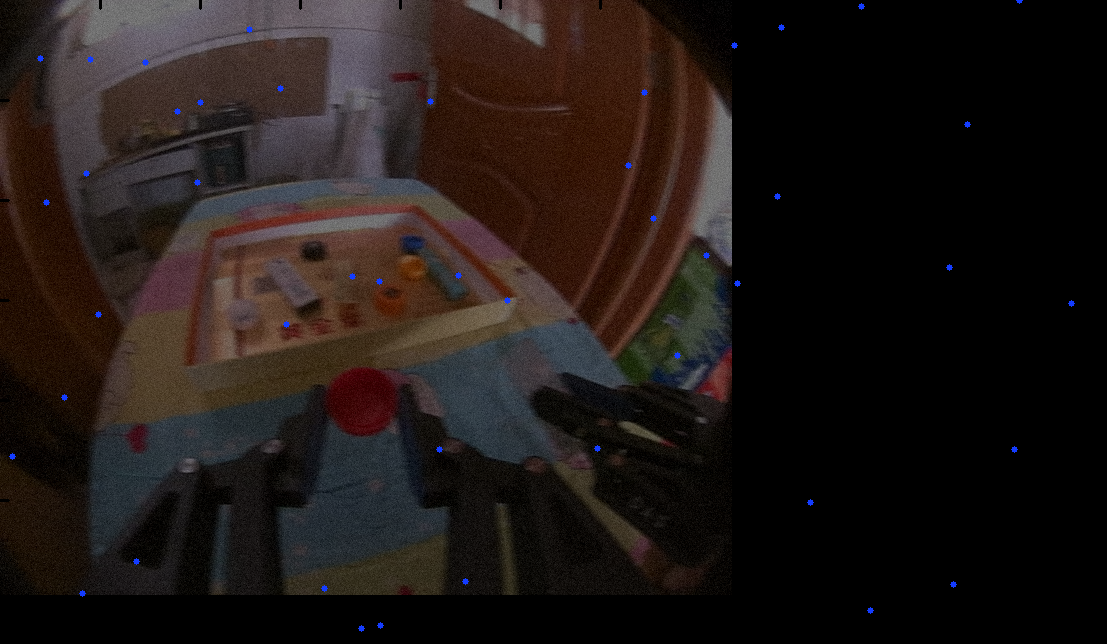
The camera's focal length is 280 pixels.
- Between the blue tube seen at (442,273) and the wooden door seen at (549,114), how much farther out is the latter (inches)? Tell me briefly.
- Just about 4.3 in.
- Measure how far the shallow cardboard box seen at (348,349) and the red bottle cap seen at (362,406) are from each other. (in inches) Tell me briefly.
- About 3.9 in.
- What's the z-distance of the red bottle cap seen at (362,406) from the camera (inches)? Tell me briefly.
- 4.5 in or so.
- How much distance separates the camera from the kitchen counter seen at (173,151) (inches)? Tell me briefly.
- Around 43.0 in.
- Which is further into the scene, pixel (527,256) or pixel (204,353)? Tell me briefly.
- Looks like pixel (527,256).
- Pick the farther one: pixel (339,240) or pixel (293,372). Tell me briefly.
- Pixel (339,240) is further.
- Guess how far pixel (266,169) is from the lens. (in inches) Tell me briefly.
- 67.5 in or so.
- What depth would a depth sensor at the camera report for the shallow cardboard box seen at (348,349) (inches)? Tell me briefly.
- The shallow cardboard box seen at (348,349) sits about 8.3 in away.
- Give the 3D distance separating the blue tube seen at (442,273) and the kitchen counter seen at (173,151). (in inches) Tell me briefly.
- Roughly 65.3 in.
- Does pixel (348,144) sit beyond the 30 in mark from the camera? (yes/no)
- Yes.
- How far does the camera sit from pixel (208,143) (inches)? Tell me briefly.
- 48.1 in from the camera.
